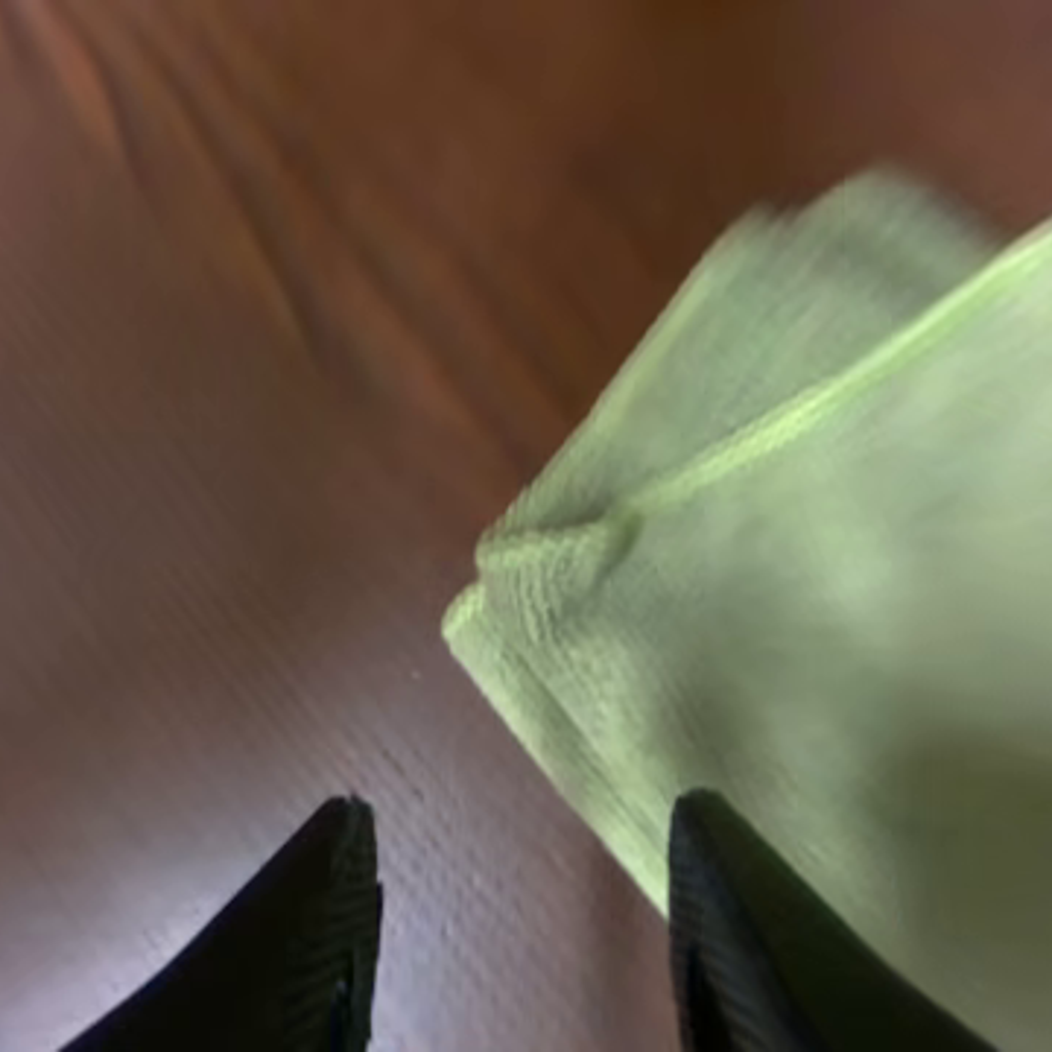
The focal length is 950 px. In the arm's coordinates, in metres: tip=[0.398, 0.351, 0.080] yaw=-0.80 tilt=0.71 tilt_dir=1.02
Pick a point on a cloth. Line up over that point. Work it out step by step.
Cloth: at (962, 568)
Spot straight below the gripper: (605, 824)
Gap right in the picture ≈ 0.067 m
Gap up in the picture ≈ 0.046 m
Picture right, in the arm's axes = (cos(yaw), sin(yaw)) = (cos(-0.80), sin(-0.80)) = (0.697, -0.717)
Picture up, in the arm's axes = (-sin(yaw), cos(yaw)) = (0.717, 0.697)
Move = gap right × picture right + gap up × picture up = 0.067 × (0.697, -0.717) + 0.046 × (0.717, 0.697) = (0.080, -0.016) m
New position = tip + move = (0.398, 0.351) + (0.080, -0.016) = (0.478, 0.335) m
Length of the move = √(0.080² + (-0.016)²) = 0.082 m
Lined up before moving (within 0.02 m)? 0.082 ≥ 0.02, so no
